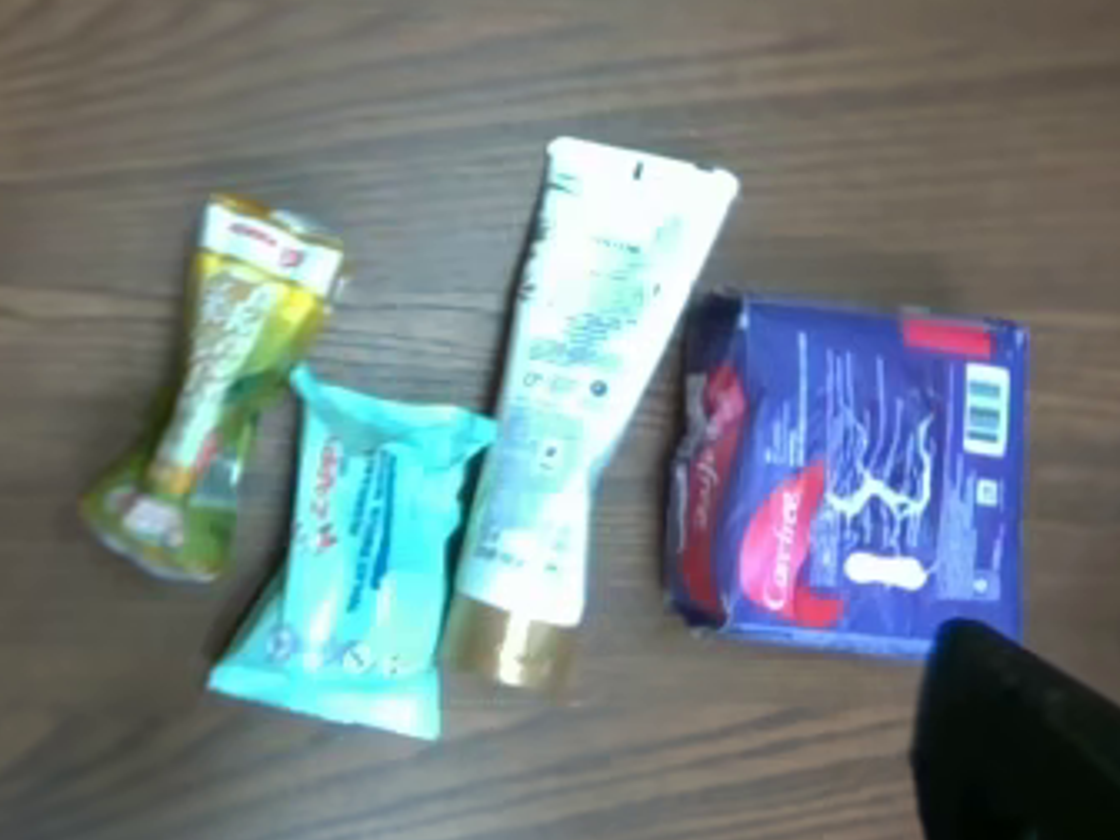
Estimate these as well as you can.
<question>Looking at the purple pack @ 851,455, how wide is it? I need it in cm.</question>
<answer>around 12.7cm</answer>
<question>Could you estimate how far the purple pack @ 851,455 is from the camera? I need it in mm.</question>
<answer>around 388mm</answer>
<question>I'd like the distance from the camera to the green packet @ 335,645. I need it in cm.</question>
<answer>around 38.9cm</answer>
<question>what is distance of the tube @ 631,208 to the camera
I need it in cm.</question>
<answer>around 43.2cm</answer>
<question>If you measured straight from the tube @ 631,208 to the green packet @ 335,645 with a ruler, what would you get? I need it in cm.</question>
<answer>around 20.2cm</answer>
